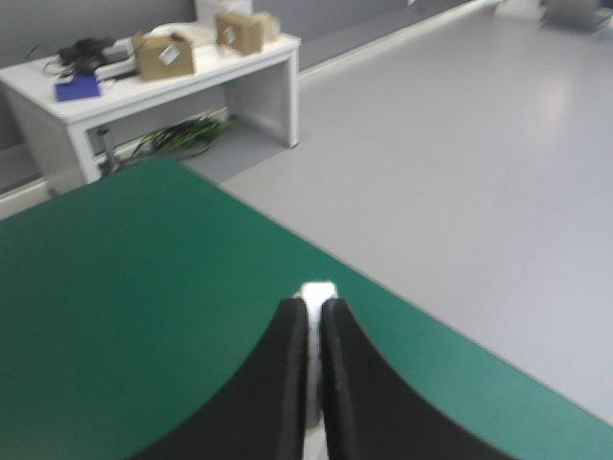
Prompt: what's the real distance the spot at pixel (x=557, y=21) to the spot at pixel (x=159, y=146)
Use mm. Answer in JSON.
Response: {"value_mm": 4039}

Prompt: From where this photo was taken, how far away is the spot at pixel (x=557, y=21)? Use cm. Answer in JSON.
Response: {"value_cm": 460.1}

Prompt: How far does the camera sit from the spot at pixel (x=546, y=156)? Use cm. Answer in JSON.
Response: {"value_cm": 272.7}

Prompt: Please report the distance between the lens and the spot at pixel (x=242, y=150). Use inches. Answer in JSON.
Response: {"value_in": 107.7}

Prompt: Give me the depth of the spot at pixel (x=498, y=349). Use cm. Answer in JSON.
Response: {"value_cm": 162.3}

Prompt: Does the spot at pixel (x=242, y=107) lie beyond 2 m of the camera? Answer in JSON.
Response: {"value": true}

